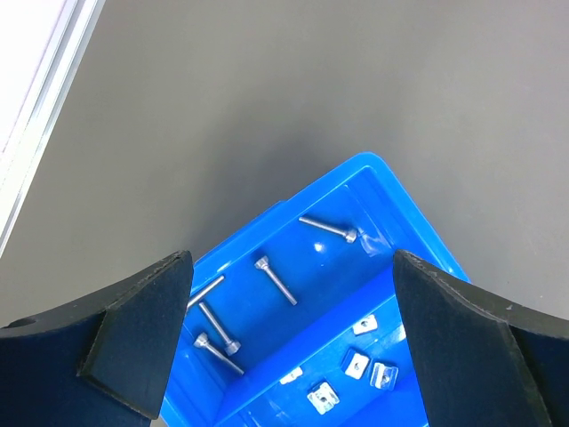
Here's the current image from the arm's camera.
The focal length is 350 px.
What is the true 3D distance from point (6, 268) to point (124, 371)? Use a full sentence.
The distance from point (6, 268) to point (124, 371) is 27.6 cm.
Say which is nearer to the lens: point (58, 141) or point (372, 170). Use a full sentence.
Between point (58, 141) and point (372, 170), the lens is nearest to point (372, 170).
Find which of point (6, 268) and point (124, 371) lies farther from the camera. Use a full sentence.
Of point (6, 268) and point (124, 371), the one with the larger depth is point (6, 268).
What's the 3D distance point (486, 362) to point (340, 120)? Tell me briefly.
Straight-line distance, point (486, 362) to point (340, 120): 24.6 cm.
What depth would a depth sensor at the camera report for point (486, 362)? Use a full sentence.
In camera coordinates, point (486, 362) has a depth of 7.6 cm.
